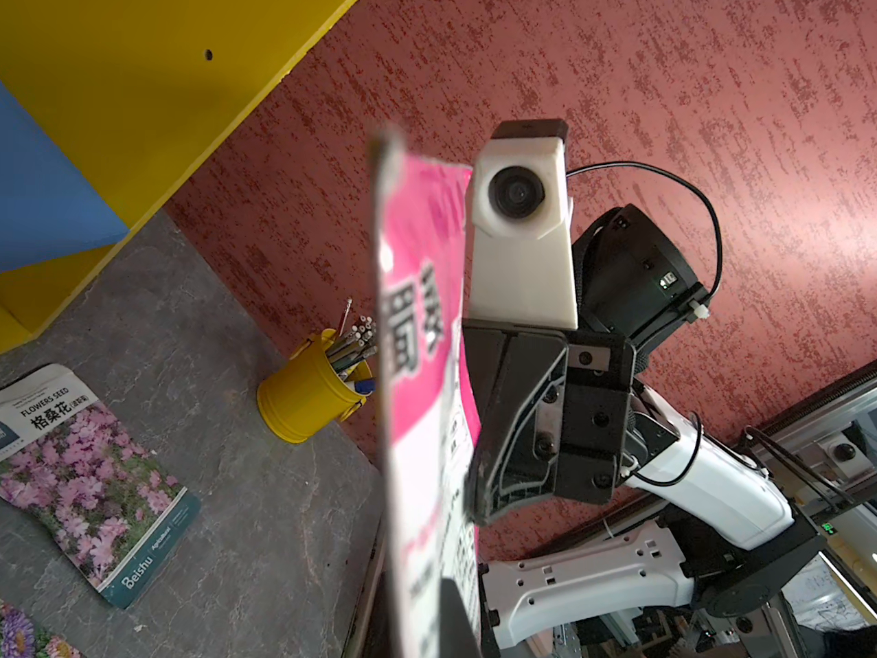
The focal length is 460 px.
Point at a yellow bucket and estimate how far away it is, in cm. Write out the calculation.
Position in the image: (304, 397)
Edges: (290, 358), (325, 424)
Size in the image = √((325 - 290)² + (424 - 358)²) = 75 px
Real size ≈ 8.8 cm
Depth = focal length · real size / size in the image = 460 · 8.8 / 75 = 54.0 cm
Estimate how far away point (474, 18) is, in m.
0.58
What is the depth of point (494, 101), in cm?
61.2
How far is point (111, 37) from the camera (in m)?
0.30
